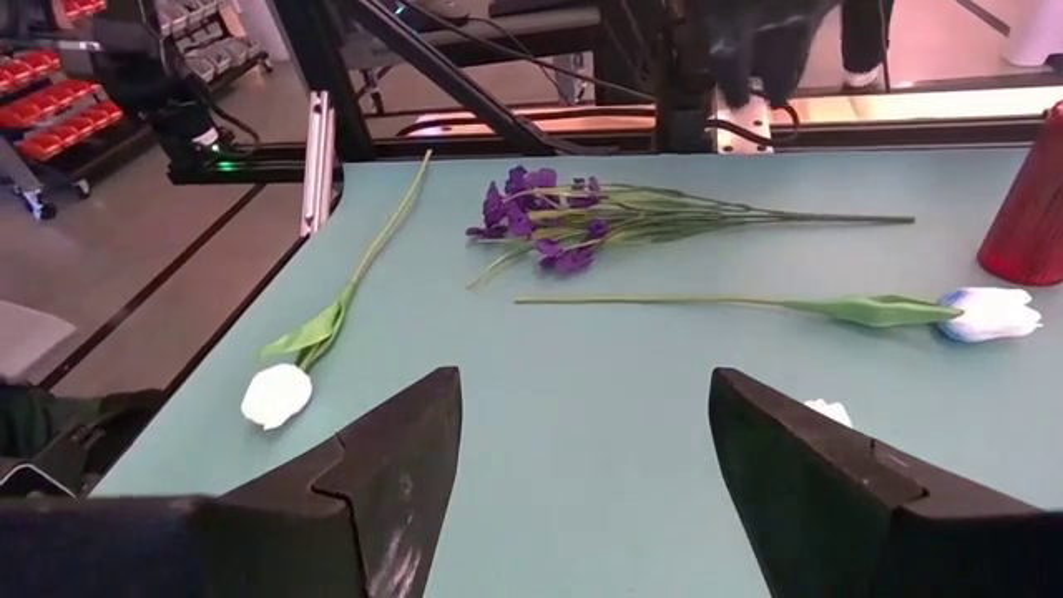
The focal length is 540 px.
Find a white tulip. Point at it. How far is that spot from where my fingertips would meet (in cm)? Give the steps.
Where the fingertips would meet: at (590, 394), depth ≈ 10.9 cm
White tulip: at (999, 316), depth ≈ 31.6 cm
Ahead = object depth - fingertip depth = 31.6 - 10.9 = 20.7 cm
Right of the fingertips ≈ 26.2 cm
Down from the fingertips ≈ -1.1 cm
Total distance = √(ahead² + right² + down²) = √(20.7² + 26.2² + (-1.1)²) = 33.4 cm
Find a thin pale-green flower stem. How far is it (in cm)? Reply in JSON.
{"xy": [308, 356], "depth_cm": 40.3}
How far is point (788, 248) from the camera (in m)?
0.43
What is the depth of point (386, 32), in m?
0.53
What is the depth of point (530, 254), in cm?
47.4
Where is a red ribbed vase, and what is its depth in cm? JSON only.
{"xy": [1020, 254], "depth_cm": 35.5}
